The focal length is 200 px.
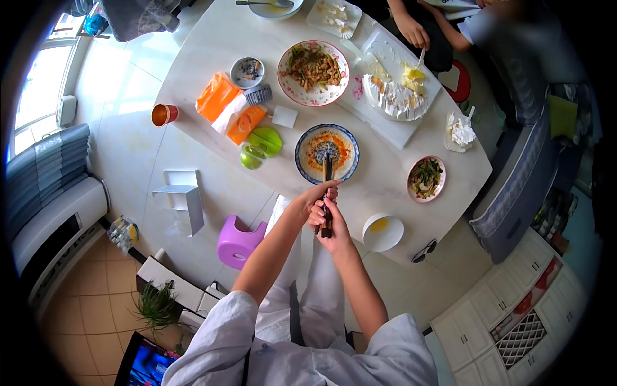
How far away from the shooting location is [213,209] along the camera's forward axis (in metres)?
1.177

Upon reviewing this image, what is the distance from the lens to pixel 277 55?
456 mm

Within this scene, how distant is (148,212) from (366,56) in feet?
5.322

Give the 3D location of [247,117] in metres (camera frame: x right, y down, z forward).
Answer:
(-0.155, -0.186, 0.479)

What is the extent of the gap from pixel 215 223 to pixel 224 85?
3.211 ft

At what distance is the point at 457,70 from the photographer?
63.7 centimetres

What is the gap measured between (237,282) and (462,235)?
1.684m

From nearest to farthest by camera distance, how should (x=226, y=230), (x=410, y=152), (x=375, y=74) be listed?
(x=375, y=74) → (x=410, y=152) → (x=226, y=230)

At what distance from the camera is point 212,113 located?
0.475 meters

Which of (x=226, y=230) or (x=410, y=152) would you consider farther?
(x=226, y=230)

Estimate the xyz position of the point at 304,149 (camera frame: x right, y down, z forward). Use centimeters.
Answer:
(-0.8, -11.4, 56.3)

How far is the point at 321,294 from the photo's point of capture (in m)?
0.545

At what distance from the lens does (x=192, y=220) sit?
972 millimetres

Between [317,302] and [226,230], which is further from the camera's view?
[226,230]

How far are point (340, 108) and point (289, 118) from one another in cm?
15.2

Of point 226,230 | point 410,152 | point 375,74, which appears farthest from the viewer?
point 226,230

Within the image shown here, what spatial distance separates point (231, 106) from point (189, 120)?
0.187m

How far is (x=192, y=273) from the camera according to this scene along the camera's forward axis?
1.301 metres

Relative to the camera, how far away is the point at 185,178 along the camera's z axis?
3.394ft

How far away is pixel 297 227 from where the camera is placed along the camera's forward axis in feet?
1.308

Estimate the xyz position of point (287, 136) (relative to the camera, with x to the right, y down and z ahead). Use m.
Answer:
(-0.056, -0.151, 0.558)

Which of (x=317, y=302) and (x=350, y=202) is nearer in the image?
(x=317, y=302)

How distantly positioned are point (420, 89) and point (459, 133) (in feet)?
0.686
